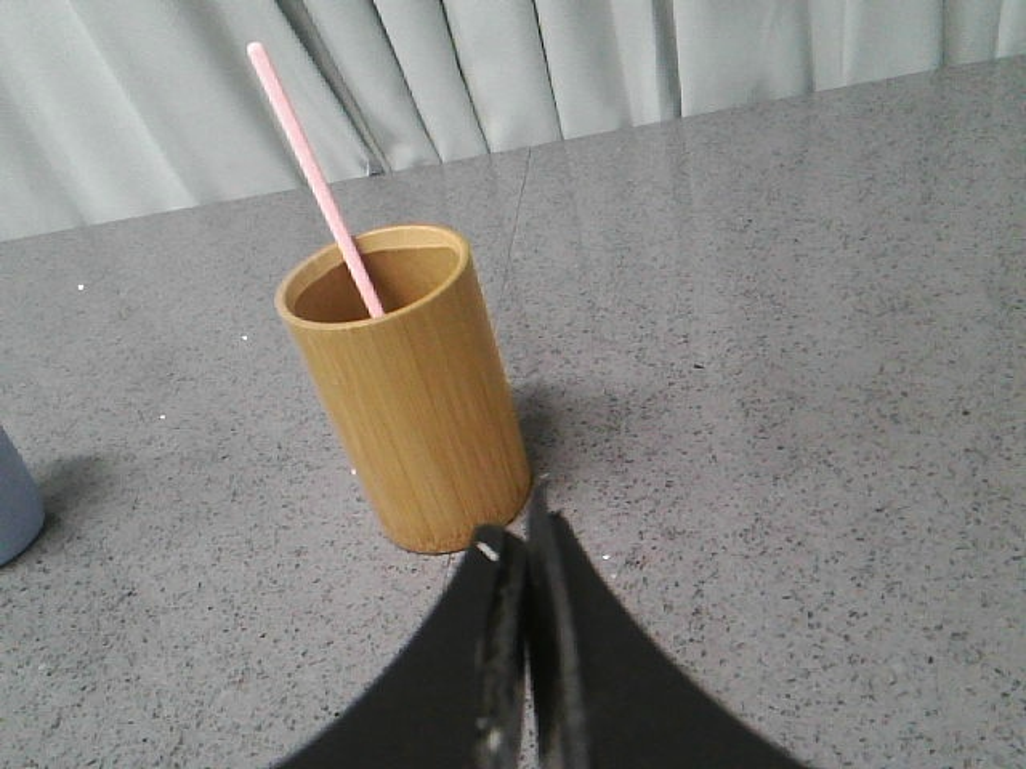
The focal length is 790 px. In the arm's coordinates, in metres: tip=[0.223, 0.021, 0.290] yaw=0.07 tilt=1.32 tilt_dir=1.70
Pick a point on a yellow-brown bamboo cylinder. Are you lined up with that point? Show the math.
Yellow-brown bamboo cylinder: at (409, 386)
Going straight down, the gripper lands: below the image
Offset right in the image ≈ -0.063 m
Offset up in the image ≈ 0.173 m
Image right, in the arm's axes = (cos(yaw), sin(yaw)) = (cos(0.07), sin(0.07)) = (0.998, 0.070)
Image up, in the arm's axes = (-sin(yaw), cos(yaw)) = (-0.070, 0.998)
Move = offset right × image right + offset up × image up = -0.063 × (0.998, 0.070) + 0.173 × (-0.070, 0.998) = (-0.075, 0.168) m
Target = tip + move = (0.223, 0.021) + (-0.075, 0.168) = (0.148, 0.189) m
Length of the move = √((-0.075)² + 0.168²) = 0.184 m
Lined up (within 0.02 m)? 0.184 ≥ 0.02, so no
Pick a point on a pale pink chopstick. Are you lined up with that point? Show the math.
Pale pink chopstick: at (316, 178)
Going straight down, the gripper lands: below the image
Offset right in the image ≈ -0.091 m
Offset up in the image ≈ 0.245 m
Image right, in the arm's axes = (cos(yaw), sin(yaw)) = (cos(0.07), sin(0.07)) = (0.998, 0.070)
Image up, in the arm's axes = (-sin(yaw), cos(yaw)) = (-0.070, 0.998)
Move = offset right × image right + offset up × image up = -0.091 × (0.998, 0.070) + 0.245 × (-0.070, 0.998) = (-0.108, 0.238) m
Target = tip + move = (0.223, 0.021) + (-0.108, 0.238) = (0.115, 0.259) m
Length of the move = √((-0.108)² + 0.238²) = 0.261 m
Lined up (within 0.02 m)? 0.261 ≥ 0.02, so no
